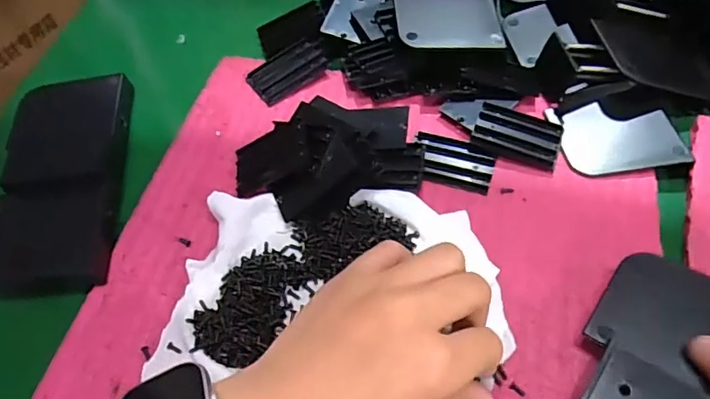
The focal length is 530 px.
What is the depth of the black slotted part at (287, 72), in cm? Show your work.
Endpoints: (254, 91), (325, 49)
Real size ~ 6.1 cm
Size in pixels = sqrt((325 - 254)**2 + (91 - 49)**2) = 82 px
Distance = focal length * real size / size in pixels = 530 * 6.1 / 82 = 39.4 cm
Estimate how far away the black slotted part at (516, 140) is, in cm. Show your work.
Endpoints: (475, 121), (558, 150)
Real size ~ 5.7 cm
Size in pixels = sqrt((558 - 475)**2 + (150 - 121)**2) = 88 px
Distance = focal length * real size / size in pixels = 530 * 5.7 / 88 = 34.3 cm
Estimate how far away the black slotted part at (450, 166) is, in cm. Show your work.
Endpoints: (414, 143), (495, 164)
Real size ~ 5.3 cm
Size in pixels = sqrt((495 - 414)**2 + (164 - 143)**2) = 84 px
Distance = focal length * real size / size in pixels = 530 * 5.3 / 84 = 33.4 cm
